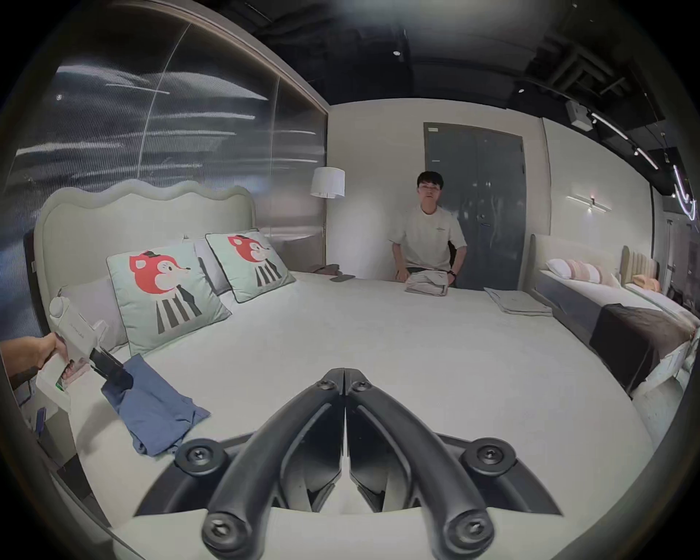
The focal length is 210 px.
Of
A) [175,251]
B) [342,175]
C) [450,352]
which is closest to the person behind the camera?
[450,352]

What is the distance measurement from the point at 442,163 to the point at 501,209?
966 mm

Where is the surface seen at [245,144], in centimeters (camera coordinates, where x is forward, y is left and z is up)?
(130.0, 84.3, 110.0)

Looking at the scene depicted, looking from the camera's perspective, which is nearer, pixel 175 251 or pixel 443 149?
pixel 175 251

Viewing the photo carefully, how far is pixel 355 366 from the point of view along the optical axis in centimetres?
48.3

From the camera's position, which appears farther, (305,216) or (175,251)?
(305,216)

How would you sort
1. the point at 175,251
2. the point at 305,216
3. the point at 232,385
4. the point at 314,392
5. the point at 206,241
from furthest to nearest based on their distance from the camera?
the point at 305,216 → the point at 206,241 → the point at 175,251 → the point at 232,385 → the point at 314,392

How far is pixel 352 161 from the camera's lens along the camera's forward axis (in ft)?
8.300

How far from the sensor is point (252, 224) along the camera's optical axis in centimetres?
145.4

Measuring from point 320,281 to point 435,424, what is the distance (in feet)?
3.251

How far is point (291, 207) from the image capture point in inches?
81.60

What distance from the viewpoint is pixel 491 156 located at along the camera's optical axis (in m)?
1.960

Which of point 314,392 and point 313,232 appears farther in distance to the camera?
point 313,232

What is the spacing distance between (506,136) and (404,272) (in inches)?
100.83

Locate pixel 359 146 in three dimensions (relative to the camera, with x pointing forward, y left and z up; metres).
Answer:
(2.451, -0.131, 1.836)

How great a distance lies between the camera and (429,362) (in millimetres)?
486

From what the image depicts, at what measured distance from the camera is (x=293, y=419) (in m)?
0.065

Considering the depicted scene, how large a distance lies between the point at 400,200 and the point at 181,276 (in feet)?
8.163

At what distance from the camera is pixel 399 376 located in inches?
17.33

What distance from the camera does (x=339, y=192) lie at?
6.766 feet

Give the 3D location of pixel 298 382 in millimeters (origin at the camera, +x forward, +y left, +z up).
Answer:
(419, 116, -227)

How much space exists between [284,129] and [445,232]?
1.865m

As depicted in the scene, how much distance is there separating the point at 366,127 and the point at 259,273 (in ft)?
8.509
